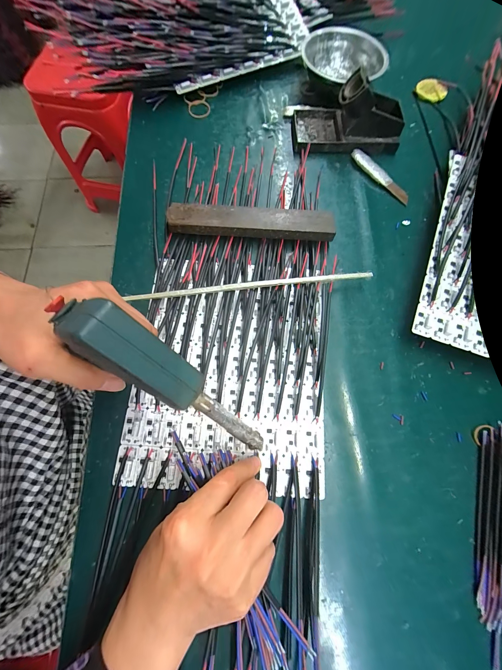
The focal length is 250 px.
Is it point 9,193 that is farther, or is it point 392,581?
point 9,193

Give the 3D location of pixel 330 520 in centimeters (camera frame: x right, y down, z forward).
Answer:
(7.4, 17.2, 23.4)

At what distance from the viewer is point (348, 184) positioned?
1.142ft

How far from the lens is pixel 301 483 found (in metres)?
0.239

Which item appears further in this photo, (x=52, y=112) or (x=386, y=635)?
(x=52, y=112)

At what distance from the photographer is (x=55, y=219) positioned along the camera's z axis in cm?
119.7

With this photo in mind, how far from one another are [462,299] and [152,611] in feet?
1.233

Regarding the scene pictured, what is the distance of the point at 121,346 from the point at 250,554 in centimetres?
15.6

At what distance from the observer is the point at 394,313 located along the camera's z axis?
0.972 ft

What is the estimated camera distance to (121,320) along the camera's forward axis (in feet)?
0.455

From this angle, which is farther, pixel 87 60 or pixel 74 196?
pixel 74 196

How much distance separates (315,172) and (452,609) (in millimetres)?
485

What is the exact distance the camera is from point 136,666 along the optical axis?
0.505 feet

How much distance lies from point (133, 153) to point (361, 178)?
0.319 m

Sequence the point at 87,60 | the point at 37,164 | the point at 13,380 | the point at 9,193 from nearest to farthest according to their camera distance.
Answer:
the point at 13,380, the point at 87,60, the point at 9,193, the point at 37,164

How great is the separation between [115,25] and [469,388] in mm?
617

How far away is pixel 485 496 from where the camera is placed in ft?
0.782

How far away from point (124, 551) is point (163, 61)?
0.582 meters

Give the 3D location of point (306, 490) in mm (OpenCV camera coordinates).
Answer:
(53, 147, 239)

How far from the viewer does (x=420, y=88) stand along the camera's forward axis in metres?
0.397

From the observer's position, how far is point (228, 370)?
10.55 inches

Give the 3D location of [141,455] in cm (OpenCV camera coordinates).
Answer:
(-10.6, 11.5, 24.2)

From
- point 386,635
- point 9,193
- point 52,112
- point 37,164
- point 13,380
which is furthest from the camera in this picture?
point 37,164
